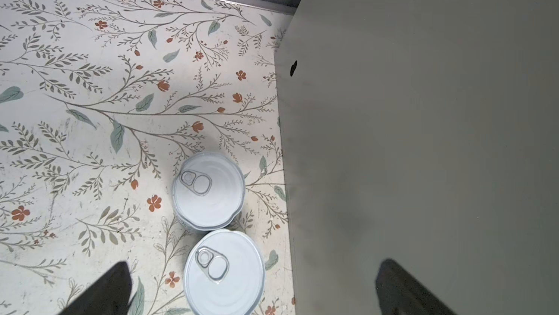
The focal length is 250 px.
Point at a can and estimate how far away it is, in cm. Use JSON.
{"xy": [225, 273], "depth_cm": 22.9}
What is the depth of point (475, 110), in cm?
12.0
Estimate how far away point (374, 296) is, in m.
0.18
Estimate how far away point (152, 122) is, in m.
0.33
